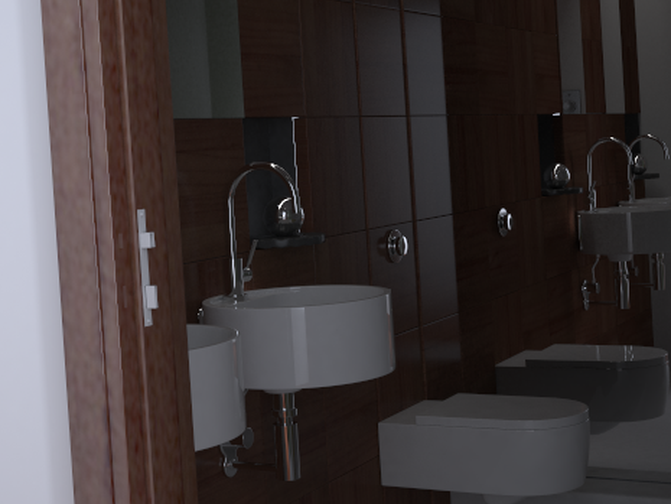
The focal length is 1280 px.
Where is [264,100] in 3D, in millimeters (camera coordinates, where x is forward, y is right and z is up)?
(3118, -174, 372)

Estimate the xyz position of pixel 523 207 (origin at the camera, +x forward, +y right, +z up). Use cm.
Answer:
(403, 58, 14)

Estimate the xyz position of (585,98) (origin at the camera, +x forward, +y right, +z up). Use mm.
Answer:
(3909, 755, 465)

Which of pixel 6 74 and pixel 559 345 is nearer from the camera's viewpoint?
pixel 6 74

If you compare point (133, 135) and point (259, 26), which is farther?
point (259, 26)

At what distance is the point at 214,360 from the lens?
7.02 feet

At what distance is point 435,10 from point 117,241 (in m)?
2.75

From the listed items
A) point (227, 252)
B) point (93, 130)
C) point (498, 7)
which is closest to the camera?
point (93, 130)

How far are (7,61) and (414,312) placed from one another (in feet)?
7.98

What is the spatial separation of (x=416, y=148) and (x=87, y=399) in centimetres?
251

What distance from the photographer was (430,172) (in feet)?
13.1

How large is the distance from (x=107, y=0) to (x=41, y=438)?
55 cm

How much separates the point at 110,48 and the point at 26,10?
6.3 inches

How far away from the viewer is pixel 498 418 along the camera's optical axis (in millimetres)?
3494

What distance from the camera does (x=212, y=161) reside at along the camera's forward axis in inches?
114

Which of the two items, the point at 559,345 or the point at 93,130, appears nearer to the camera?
the point at 93,130

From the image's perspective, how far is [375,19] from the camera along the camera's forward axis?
3674 mm

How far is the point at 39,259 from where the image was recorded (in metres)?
1.57

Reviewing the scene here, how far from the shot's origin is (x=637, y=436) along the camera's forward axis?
3942 mm

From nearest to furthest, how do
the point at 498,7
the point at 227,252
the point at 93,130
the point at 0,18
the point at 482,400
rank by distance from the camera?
the point at 93,130, the point at 0,18, the point at 227,252, the point at 482,400, the point at 498,7

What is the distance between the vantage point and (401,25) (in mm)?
3837

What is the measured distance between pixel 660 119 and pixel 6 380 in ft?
8.70

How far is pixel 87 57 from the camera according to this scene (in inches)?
56.9
